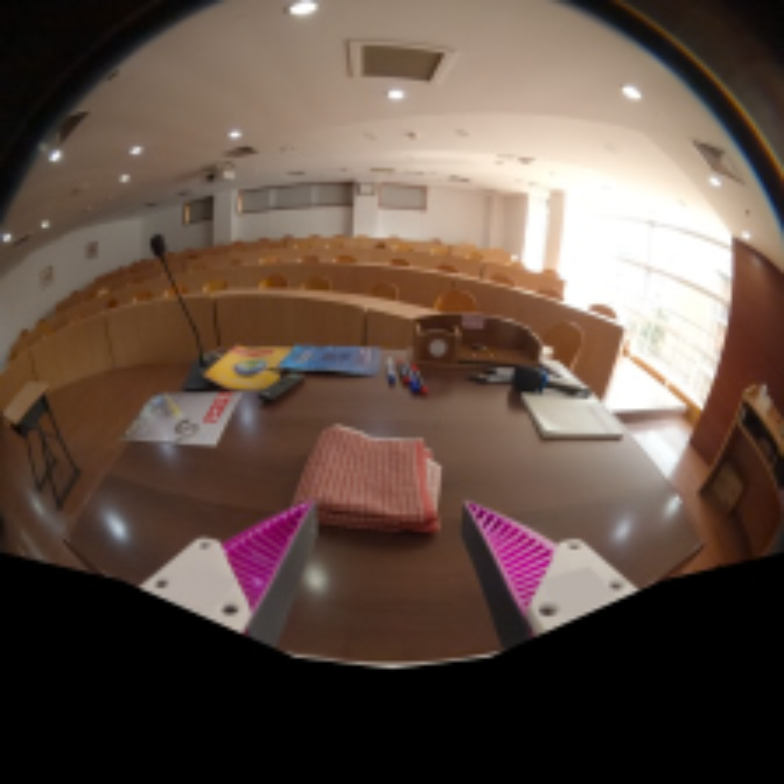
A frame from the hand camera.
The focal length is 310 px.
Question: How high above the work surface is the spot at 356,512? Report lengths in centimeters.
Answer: 3.4 cm.

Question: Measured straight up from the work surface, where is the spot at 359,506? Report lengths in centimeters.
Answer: 4.0 cm.

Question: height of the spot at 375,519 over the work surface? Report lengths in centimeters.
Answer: 2.9 cm.

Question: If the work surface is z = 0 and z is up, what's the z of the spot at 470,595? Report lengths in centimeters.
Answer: 0.0 cm.

